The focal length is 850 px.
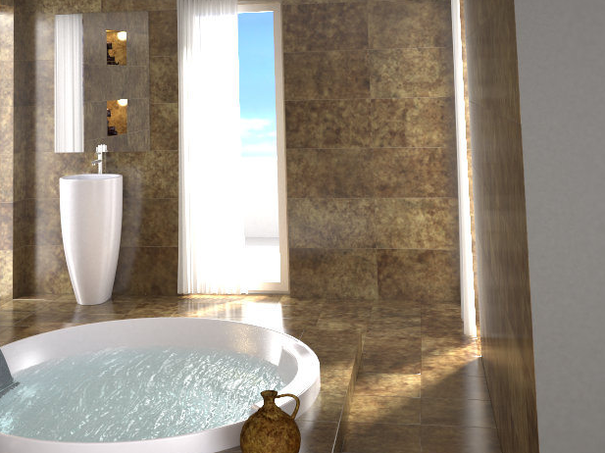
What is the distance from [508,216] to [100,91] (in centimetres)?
429

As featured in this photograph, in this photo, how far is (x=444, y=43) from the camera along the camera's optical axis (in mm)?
6059

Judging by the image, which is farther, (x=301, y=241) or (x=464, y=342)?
(x=301, y=241)

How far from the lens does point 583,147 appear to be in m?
2.37

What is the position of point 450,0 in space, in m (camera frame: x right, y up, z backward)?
(1.08, 1.60, -6.00)

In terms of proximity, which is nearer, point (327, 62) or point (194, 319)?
point (194, 319)

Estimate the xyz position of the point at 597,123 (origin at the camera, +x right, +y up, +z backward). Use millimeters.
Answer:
(802, 279, -2349)

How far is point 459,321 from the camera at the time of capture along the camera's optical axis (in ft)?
19.3

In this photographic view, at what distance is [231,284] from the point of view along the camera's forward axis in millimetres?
6522

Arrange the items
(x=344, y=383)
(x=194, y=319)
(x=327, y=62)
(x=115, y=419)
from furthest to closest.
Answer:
1. (x=327, y=62)
2. (x=194, y=319)
3. (x=344, y=383)
4. (x=115, y=419)

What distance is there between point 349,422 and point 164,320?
1435 mm

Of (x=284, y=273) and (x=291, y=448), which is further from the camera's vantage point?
(x=284, y=273)

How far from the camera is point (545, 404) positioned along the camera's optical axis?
250 centimetres

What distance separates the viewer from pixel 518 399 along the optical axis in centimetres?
304

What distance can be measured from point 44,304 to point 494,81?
435 centimetres

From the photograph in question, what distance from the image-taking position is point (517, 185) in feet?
8.49

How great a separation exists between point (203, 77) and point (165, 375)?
2.45 meters

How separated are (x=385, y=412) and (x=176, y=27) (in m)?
3.30

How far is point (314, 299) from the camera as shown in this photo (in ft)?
21.2

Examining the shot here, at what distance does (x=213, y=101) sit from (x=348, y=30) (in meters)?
1.15

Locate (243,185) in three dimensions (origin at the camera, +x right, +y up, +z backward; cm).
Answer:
(-62, 42, -908)

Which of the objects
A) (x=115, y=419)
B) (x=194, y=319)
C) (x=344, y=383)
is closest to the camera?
(x=115, y=419)

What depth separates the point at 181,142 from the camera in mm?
6415
